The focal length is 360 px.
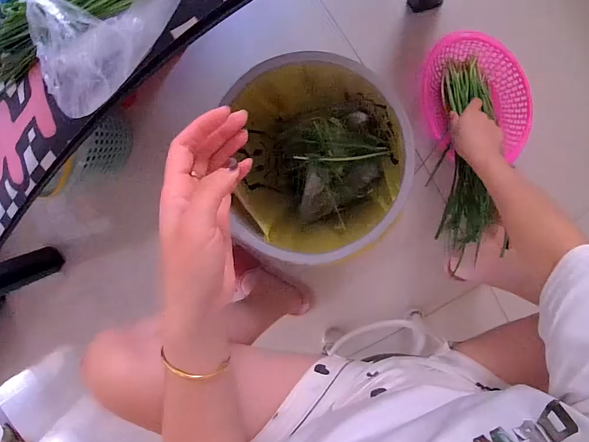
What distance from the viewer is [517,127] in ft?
1.882

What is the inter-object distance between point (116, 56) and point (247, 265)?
52.4 centimetres

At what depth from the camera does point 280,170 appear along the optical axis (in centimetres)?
58.6

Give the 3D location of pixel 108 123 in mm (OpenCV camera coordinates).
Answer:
(-401, -194, 674)

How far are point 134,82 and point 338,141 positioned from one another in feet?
1.016

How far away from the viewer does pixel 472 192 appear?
1.843 feet

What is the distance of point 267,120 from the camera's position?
52.6 centimetres

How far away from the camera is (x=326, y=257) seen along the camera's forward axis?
1.462ft

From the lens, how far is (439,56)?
589 millimetres

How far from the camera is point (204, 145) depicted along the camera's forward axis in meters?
0.274

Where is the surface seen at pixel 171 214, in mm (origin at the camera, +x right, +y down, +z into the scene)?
(-84, -3, 238)

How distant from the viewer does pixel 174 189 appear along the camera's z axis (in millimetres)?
248

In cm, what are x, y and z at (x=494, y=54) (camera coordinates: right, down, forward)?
(37.5, -31.9, 56.0)

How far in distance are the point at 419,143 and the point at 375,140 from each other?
172mm

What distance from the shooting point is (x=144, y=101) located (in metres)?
0.765
